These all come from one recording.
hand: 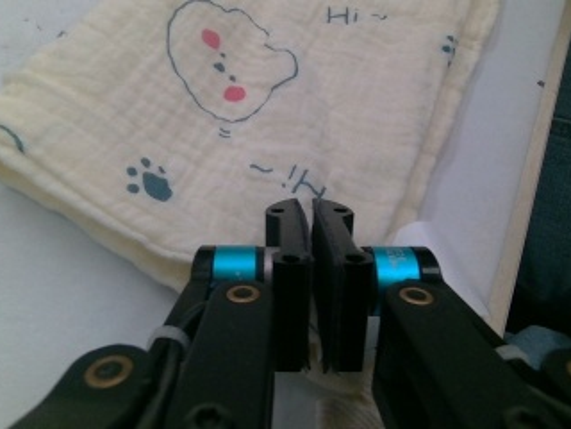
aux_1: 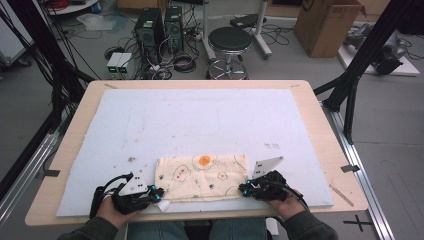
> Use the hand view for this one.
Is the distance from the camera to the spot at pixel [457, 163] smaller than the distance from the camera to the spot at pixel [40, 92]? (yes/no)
no
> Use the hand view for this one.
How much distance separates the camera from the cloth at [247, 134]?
0.129m
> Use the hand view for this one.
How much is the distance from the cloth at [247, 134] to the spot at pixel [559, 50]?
0.149m
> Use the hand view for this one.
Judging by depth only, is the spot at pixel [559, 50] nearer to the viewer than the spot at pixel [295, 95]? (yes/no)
no
